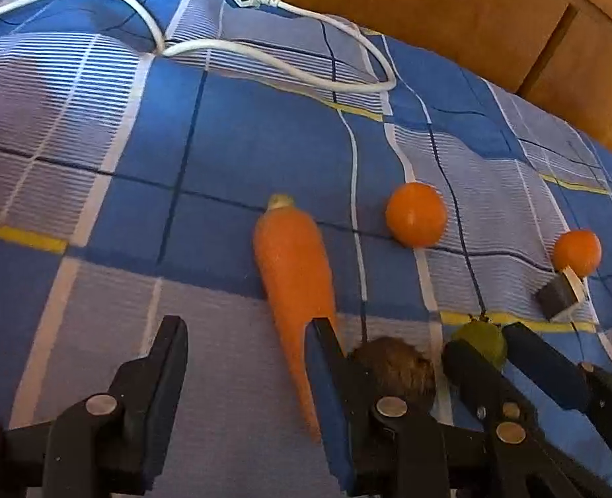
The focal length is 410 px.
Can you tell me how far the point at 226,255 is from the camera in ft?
0.581

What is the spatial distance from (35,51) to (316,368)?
25.2cm

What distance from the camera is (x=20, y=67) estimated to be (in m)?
0.189

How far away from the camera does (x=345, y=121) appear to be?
0.263 meters

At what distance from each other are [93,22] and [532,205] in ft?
1.184

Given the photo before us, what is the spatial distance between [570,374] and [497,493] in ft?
0.373

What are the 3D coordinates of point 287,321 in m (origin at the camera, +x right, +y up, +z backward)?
(-0.007, -0.027, -0.153)

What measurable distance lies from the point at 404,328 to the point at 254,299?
74 mm

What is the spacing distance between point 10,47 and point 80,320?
20.2 cm

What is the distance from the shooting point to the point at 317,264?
0.164m

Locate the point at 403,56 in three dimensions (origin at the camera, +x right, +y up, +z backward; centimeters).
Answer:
(10.1, 18.3, -35.7)

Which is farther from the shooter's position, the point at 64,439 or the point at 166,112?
the point at 166,112

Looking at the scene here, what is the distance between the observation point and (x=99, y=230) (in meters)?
0.160

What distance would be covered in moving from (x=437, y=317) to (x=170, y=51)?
0.219 m

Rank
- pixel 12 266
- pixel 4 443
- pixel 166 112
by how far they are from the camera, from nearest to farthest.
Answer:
pixel 4 443 < pixel 12 266 < pixel 166 112

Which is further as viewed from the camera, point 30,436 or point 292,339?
point 292,339

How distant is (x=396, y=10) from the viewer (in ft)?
1.225

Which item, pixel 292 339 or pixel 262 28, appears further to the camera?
pixel 262 28

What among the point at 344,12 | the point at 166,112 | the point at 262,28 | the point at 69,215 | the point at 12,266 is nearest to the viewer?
the point at 12,266

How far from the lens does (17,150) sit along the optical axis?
6.42 inches

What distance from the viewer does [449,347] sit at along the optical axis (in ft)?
0.550

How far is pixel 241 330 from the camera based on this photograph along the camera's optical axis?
0.160 meters

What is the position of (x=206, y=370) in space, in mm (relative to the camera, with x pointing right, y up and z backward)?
(-36, -46, -144)
